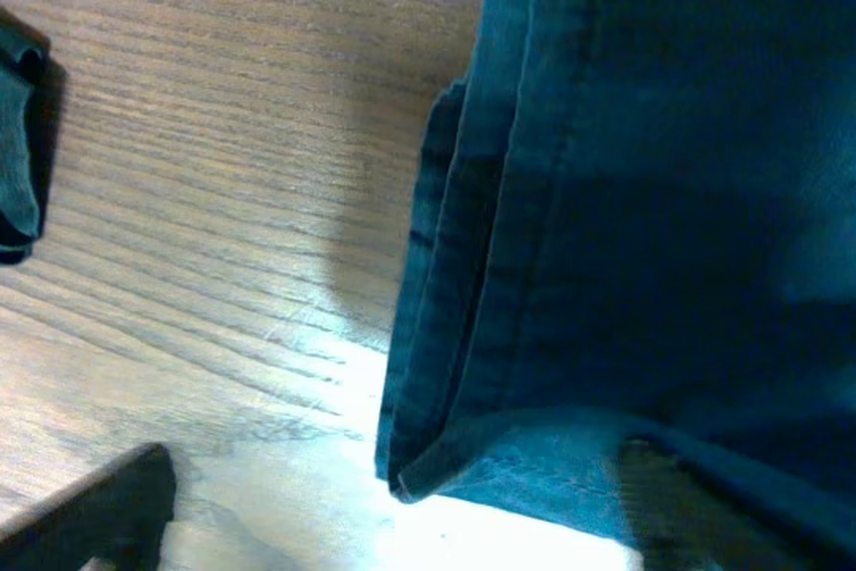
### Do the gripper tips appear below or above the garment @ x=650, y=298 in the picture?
In the picture, the gripper tips are below the garment @ x=650, y=298.

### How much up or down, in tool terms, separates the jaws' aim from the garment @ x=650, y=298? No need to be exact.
The garment @ x=650, y=298 is 10 millimeters up.

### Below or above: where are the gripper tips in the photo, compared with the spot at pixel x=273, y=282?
In the photo, the gripper tips are below the spot at pixel x=273, y=282.

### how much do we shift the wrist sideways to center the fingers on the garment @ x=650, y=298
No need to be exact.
Something like 67 millimeters to the right.

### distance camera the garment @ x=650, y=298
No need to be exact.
Estimated at 134 millimeters.

